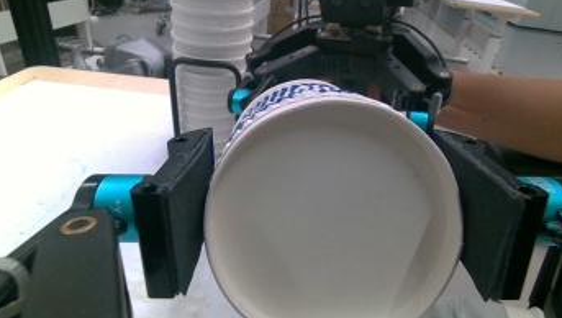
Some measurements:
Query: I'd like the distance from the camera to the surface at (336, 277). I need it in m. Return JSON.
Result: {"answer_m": 0.090}
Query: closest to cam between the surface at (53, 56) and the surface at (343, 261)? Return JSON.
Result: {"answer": "surface at (343, 261)"}
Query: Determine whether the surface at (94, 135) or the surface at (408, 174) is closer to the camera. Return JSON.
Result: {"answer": "surface at (408, 174)"}
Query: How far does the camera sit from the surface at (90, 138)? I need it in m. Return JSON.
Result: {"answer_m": 0.433}
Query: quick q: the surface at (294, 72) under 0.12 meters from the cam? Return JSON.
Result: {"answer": false}
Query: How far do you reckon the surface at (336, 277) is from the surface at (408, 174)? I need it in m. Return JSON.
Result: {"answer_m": 0.031}
